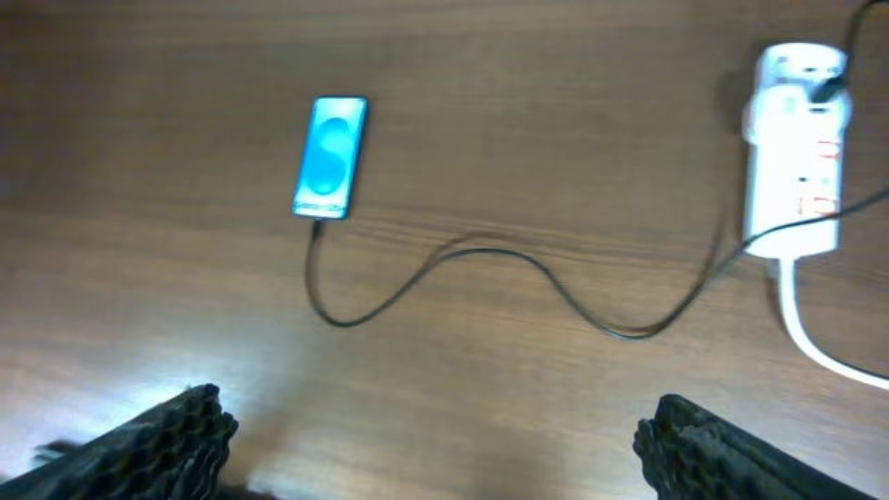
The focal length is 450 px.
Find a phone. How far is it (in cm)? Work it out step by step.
Pixel: (322, 196)
Edge pixels: (318, 217), (340, 98)
Apparent size = sqrt((340 - 318)**2 + (217 - 98)**2) = 121 px
Real size ~ 15.6 cm
Distance from the camera = focal length * real size / apparent size = 450 * 15.6 / 121 = 58.0 cm
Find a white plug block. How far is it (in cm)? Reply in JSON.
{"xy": [795, 129], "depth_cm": 39.5}
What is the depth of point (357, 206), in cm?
55.6
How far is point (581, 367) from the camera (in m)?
0.459
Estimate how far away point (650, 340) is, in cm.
44.6
